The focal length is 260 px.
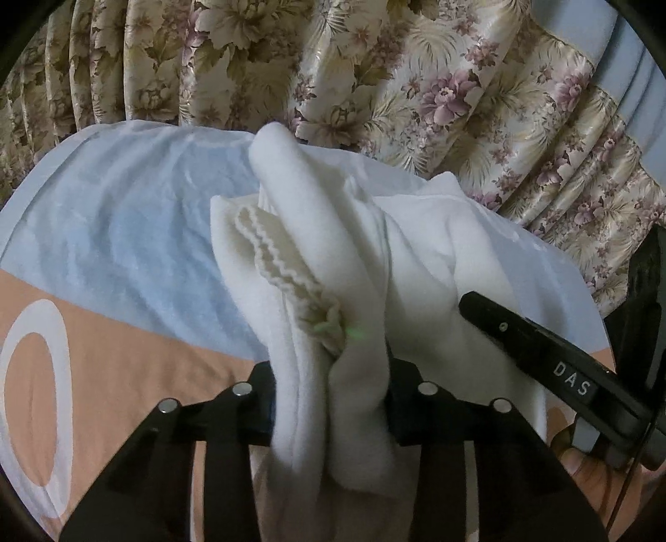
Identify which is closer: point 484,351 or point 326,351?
point 326,351

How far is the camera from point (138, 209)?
0.506 ft

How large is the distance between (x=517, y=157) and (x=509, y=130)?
0.062 m

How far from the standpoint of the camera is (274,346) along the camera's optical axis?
0.084m

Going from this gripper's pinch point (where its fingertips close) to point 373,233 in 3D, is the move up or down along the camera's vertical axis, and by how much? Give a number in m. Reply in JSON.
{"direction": "up", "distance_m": 0.057}

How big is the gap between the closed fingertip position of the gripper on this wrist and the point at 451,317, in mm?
75

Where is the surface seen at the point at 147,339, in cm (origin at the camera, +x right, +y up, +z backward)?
(-10.6, -3.7, -11.4)

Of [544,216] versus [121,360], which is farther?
[544,216]

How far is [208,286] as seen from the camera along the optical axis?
145 mm

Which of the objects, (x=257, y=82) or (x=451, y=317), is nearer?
(x=451, y=317)

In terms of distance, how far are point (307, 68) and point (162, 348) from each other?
46.3 centimetres

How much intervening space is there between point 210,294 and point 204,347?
3.4 cm

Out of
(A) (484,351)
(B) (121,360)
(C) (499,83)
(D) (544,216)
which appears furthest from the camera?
(D) (544,216)

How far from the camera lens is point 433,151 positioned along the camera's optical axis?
40.6 centimetres

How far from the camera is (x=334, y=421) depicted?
0.074 meters

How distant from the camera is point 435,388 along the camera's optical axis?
75 millimetres

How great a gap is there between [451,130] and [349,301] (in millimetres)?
429

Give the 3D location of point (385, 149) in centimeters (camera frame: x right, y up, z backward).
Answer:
(10.8, 25.9, -48.2)

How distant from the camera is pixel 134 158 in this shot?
0.576 feet

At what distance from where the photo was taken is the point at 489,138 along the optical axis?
429 mm

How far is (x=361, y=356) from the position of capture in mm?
83

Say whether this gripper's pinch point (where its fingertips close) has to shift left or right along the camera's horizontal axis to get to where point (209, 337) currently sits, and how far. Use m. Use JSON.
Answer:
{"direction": "left", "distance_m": 0.070}

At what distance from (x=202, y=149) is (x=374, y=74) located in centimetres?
37.2

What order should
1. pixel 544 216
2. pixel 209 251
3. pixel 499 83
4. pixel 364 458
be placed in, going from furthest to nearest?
pixel 544 216 > pixel 499 83 > pixel 209 251 > pixel 364 458

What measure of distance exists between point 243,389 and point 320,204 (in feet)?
0.245

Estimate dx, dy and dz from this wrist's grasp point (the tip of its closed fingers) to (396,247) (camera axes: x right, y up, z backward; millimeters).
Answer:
(38, 50, -18)

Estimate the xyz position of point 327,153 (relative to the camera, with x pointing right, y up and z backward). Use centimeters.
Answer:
(-0.7, 13.7, -27.0)
